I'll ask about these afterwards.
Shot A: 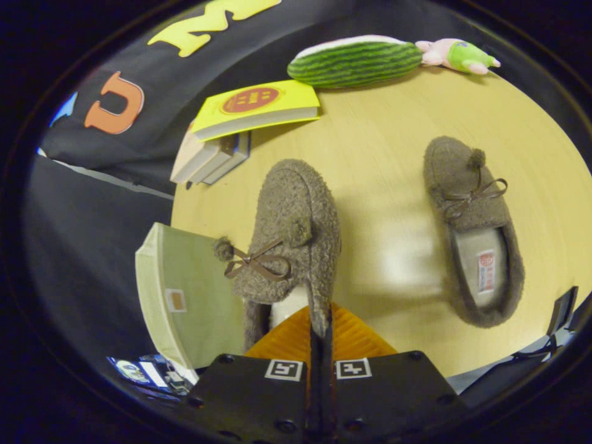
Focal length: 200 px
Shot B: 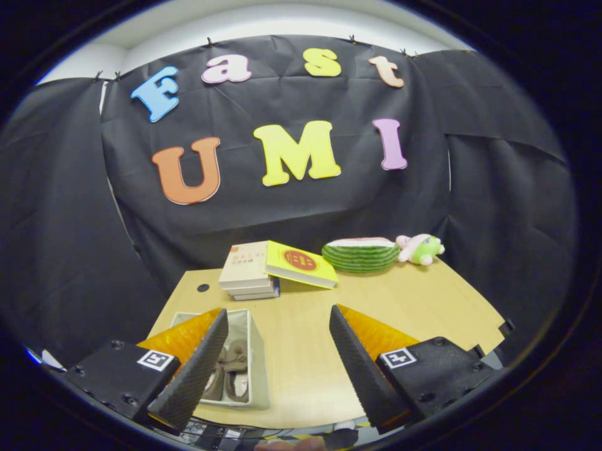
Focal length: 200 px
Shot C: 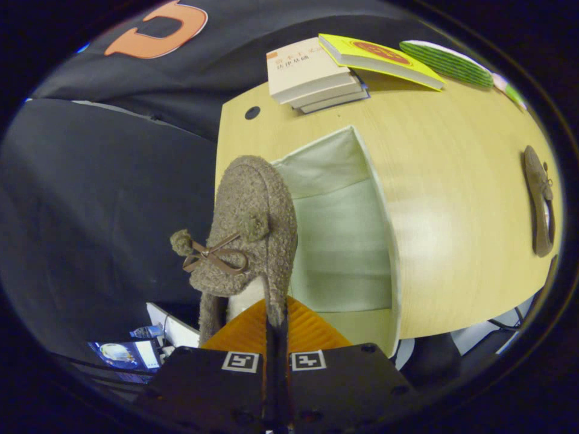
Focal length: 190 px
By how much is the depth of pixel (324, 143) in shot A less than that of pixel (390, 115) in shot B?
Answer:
420 mm
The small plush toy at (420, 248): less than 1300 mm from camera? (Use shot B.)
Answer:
yes
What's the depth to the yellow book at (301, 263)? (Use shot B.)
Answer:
around 696 mm
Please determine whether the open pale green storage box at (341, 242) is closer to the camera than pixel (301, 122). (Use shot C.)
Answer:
yes
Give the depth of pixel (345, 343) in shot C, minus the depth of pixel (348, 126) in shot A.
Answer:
-248 mm
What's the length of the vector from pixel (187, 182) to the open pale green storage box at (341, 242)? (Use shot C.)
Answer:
around 777 mm
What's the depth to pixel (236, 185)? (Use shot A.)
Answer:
around 458 mm
